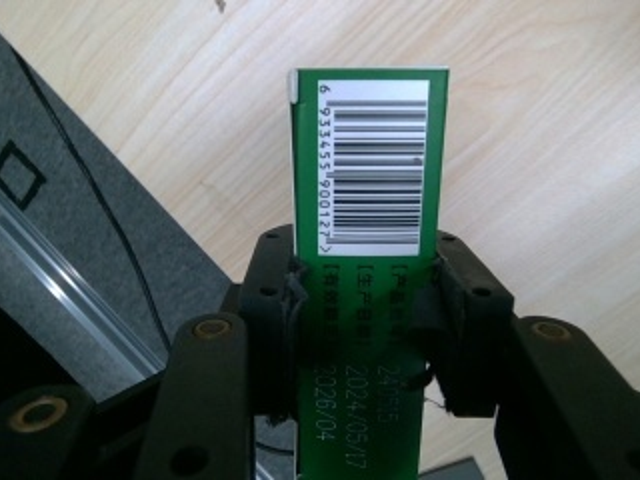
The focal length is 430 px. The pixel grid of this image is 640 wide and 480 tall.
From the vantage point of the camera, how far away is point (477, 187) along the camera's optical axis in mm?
239

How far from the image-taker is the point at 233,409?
0.180ft

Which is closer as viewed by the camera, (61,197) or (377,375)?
(377,375)

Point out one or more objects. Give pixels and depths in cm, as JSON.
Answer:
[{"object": "carton", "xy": [373, 171], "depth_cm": 8.6}]

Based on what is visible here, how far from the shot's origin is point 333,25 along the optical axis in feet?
0.753

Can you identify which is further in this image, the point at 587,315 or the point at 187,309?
the point at 187,309

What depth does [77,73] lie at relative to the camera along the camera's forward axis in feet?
0.845

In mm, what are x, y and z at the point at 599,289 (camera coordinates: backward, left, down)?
(-243, -157, 28)

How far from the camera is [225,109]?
0.250m

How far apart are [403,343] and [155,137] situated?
0.220m

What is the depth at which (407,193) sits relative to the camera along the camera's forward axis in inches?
3.46

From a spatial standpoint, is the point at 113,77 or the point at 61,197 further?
the point at 61,197

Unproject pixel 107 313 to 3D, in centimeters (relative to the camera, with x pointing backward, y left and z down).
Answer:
(-107.1, 53.0, 18.2)

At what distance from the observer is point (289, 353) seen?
0.079 m

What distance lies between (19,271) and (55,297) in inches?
4.29

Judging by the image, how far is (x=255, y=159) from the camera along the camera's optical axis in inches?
10.02

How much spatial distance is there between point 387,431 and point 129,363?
115.2cm

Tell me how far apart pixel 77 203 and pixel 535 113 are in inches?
40.44
